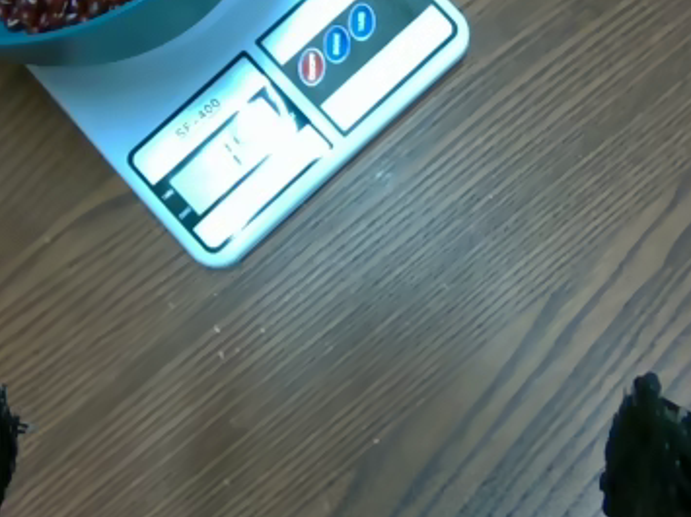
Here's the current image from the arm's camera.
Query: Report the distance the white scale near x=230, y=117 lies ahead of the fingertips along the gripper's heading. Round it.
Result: Around 18 cm forward.
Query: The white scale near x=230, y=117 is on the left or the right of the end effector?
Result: Going by the photo, left.
